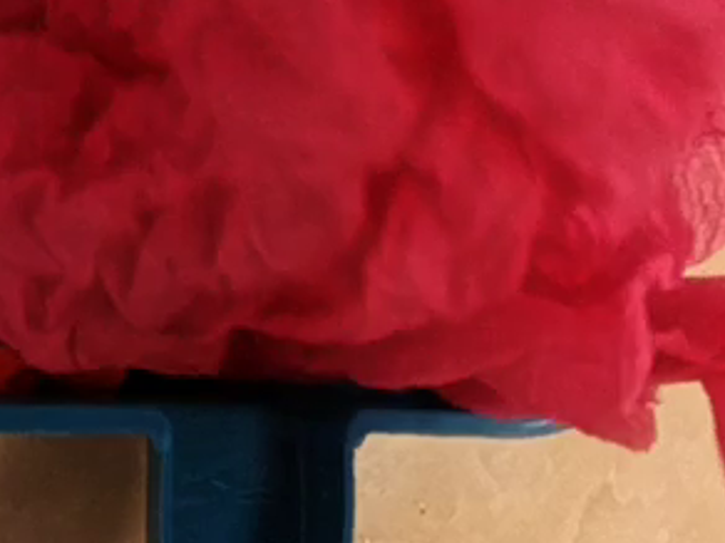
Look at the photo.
Checking: how far is the point at (x=458, y=13) from the point at (x=214, y=430)? I need it in m. 0.050
Estimate, in the real 3D scene, the distance from the point at (x=562, y=293) to the point at (x=11, y=192). I need it in m. 0.042
What is the depth value of the point at (x=562, y=293)? I need it in m. 0.065
